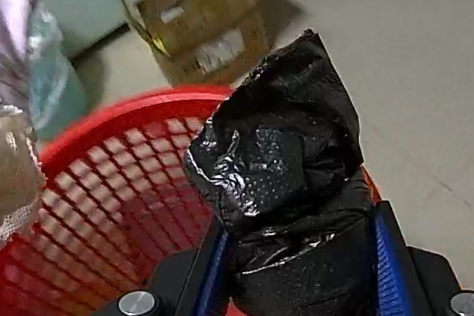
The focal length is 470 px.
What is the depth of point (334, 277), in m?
0.099
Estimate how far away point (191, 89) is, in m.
0.248
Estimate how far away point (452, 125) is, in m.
1.012
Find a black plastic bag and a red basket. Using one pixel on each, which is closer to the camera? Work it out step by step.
Black plastic bag: at (275, 161), depth ≈ 10.1 cm
Red basket: at (120, 202), depth ≈ 26.8 cm
Compare the depths: 10.1 < 26.8
Closer to the camera: black plastic bag
